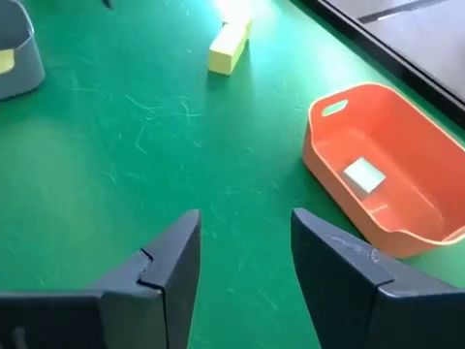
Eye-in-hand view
> The orange tray @ (436, 198) sideways from the fingers: how far in inches? Answer in a sentence.
I'd say 7.4 in to the right.
> How would the gripper need to translate, in its own coordinates, for its tips to touch the yellow block @ (230, 42) in inches? Reply in plain English.
0.1 in to the left, 2.7 in up and 12.3 in forward from the fingertips.
> Checking: how far is the orange tray @ (436, 198) from my camera right now in inches? Tell me briefly.
Somewhere near 11.5 in.
